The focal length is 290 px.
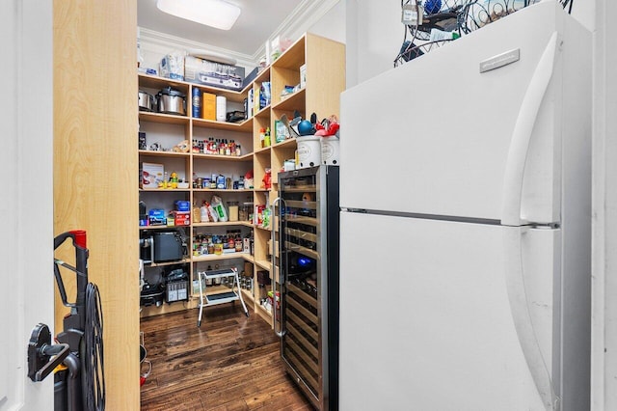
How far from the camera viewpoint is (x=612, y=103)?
403 mm

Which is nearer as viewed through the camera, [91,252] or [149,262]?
[91,252]

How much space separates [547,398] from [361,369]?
2.02 feet

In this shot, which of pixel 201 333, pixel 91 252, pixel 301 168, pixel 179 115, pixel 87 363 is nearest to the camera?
pixel 87 363

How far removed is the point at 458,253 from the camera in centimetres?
77

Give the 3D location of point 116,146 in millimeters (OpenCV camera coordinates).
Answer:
(-863, -266, 1296)

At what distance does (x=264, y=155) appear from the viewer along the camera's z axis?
3.28 metres

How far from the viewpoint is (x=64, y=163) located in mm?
1171

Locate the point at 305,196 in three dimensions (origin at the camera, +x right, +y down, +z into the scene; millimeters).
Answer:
(-23, -63, 1973)

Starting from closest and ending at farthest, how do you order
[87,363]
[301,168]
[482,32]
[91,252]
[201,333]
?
1. [482,32]
2. [87,363]
3. [91,252]
4. [301,168]
5. [201,333]

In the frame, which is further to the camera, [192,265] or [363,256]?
[192,265]

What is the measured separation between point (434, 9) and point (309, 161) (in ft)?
3.50

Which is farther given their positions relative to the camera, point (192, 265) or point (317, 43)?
point (192, 265)

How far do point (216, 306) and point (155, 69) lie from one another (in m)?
2.91

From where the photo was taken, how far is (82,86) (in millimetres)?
1218

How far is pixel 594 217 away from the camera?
435mm

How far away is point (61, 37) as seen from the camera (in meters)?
1.16

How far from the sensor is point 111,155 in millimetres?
1285

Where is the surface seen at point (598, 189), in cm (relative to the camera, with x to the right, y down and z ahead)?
(43, -2, 43)

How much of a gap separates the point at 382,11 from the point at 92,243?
215cm

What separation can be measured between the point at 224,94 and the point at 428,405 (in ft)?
12.2

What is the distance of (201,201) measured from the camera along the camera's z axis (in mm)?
3719

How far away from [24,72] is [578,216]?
126 cm
